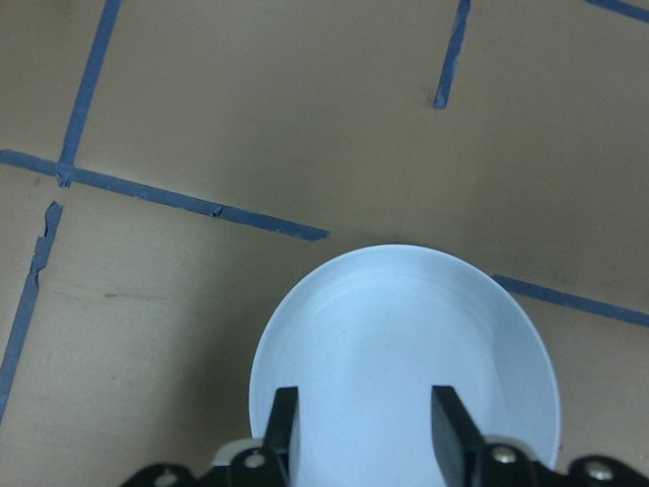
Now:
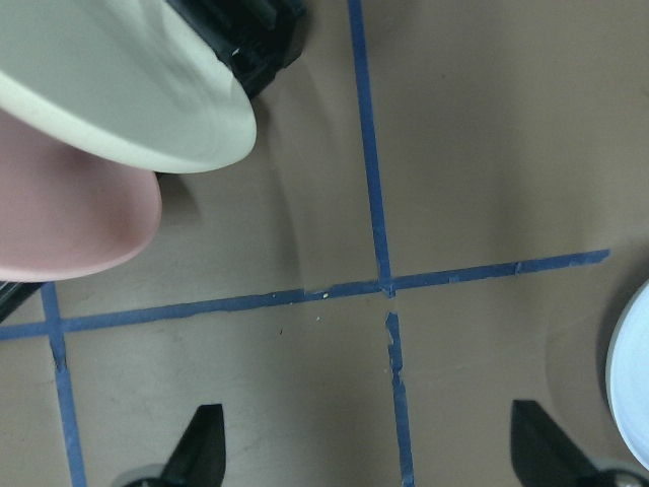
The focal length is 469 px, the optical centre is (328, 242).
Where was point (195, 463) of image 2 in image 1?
on the gripper
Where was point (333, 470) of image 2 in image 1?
out of view
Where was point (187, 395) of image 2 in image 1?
out of view
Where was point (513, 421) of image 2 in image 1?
on the gripper
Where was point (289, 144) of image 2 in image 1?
out of view
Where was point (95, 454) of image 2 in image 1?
out of view
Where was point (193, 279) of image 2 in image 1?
out of view
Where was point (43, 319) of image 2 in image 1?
out of view
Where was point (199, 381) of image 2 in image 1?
out of view
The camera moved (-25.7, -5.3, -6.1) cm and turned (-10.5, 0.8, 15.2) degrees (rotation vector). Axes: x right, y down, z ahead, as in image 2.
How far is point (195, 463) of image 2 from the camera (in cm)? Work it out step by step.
Match in image 1: it moves with the camera, so can't triangulate
Depth ≈ 11.7 cm
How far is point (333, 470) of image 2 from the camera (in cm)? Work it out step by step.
Match in image 1: out of view, so can't triangulate
Depth ≈ 37.9 cm
